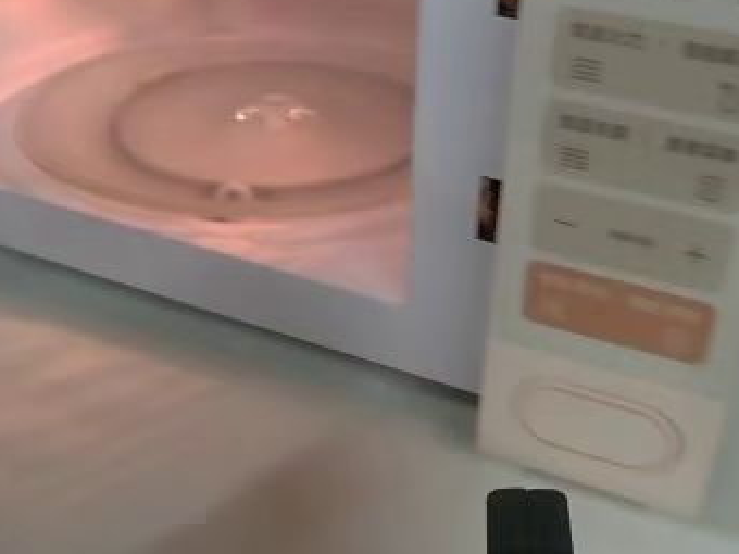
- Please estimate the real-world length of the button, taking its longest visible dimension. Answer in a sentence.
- Tip to tip, the button measures about 57mm.
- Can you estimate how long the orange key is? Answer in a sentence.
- The maximum extent of the orange key is roughly 59mm.
